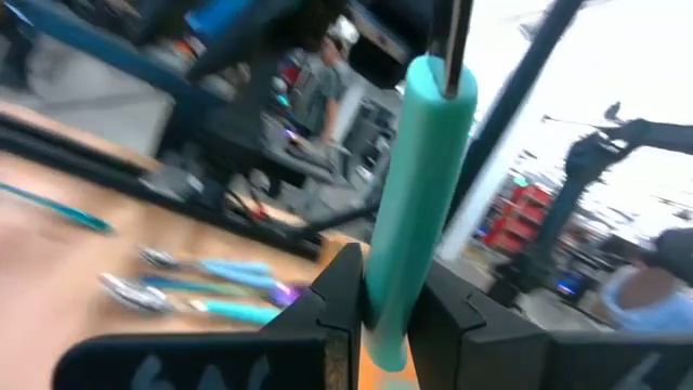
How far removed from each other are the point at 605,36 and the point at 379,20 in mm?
3341

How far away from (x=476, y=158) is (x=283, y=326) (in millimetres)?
558

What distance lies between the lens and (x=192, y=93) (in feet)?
2.58

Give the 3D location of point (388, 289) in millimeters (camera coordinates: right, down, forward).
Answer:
(8, 20, 77)

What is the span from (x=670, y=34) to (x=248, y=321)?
3495 millimetres

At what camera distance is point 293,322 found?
0.06 m

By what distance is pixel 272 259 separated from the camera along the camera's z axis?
495 millimetres

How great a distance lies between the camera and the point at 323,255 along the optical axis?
0.51m

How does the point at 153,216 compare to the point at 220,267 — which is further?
the point at 153,216

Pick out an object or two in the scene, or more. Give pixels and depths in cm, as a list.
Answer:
- teal-handled spoon (417, 184): 6.2 cm

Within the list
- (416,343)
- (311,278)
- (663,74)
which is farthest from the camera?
(663,74)

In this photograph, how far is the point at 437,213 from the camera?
6.5 centimetres

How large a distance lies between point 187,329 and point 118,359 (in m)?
0.31

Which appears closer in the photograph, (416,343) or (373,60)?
(416,343)

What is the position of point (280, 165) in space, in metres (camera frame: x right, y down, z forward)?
(-0.168, -0.081, 0.859)

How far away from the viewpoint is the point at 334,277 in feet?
0.26

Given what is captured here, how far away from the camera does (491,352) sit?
5.0cm

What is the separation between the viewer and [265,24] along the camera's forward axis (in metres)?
0.17
